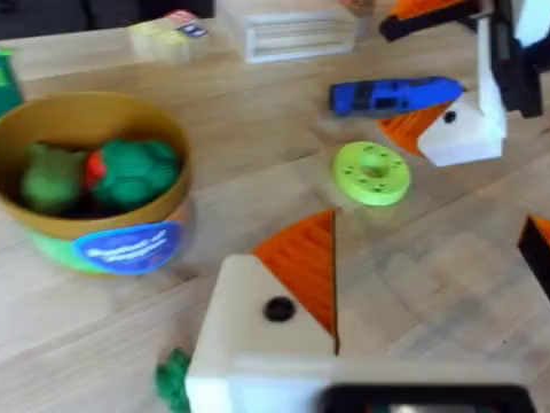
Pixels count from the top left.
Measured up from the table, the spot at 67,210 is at 68 mm.
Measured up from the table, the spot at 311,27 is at 35 mm.
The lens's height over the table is 336 mm.
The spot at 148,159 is 103 mm above the table.
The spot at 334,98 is 24 mm above the table.
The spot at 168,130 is 87 mm above the table.
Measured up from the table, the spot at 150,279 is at 0 mm.
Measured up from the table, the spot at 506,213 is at 0 mm.
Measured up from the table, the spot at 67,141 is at 59 mm.
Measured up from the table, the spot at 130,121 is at 76 mm.
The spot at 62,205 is 77 mm above the table.
